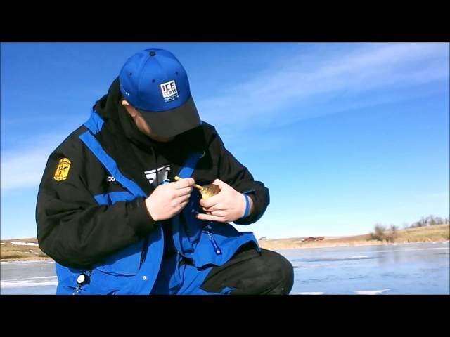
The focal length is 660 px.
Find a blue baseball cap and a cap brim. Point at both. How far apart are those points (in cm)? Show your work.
Blue baseball cap: at (159, 91), depth ≈ 186.4 cm
Cap brim: at (173, 119), depth ≈ 189.1 cm
Offset in the image plane ≈ 8.5 cm
Depth offset = 189.1 − 186.4 = 2.7 cm
Straight-line distance = √(offset in the image plane² + depth offset²) = √(8.5² + 2.7²) = 8.9 cm
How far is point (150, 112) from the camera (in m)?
1.887
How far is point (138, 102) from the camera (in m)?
1.884
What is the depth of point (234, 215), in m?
1.923
